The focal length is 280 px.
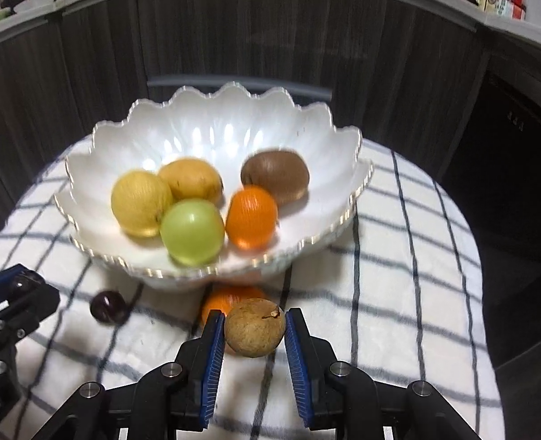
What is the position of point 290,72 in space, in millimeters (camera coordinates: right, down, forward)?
(59, -415, 696)

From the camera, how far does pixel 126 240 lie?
8.59 inches

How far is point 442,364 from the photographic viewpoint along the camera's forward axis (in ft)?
0.549

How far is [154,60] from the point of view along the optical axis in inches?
28.16

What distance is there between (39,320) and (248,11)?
781 millimetres

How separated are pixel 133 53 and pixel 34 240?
2.498ft

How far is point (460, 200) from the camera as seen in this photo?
25.15 inches

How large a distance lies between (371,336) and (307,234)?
9.7 centimetres

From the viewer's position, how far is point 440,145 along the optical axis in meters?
0.718

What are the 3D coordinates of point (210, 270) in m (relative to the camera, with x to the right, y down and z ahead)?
(-0.034, 0.028, 0.150)

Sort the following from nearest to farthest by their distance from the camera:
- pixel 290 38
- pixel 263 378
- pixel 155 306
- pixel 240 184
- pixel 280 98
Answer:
pixel 263 378 < pixel 155 306 < pixel 240 184 < pixel 280 98 < pixel 290 38

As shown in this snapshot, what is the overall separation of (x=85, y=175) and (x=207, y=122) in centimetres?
16.8

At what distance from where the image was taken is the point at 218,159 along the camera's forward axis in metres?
0.324

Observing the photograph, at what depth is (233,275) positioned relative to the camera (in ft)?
0.499

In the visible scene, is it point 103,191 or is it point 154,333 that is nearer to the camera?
point 154,333

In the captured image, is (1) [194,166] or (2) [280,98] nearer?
(1) [194,166]

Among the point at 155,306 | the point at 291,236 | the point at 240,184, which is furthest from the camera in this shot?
the point at 240,184

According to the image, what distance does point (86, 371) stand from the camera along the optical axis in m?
0.144

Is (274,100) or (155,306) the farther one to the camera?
(274,100)

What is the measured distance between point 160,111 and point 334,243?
261 mm

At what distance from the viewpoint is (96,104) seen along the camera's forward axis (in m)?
0.849

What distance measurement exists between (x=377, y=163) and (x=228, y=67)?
0.582m

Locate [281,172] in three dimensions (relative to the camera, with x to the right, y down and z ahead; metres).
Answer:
(0.009, -0.041, 0.233)
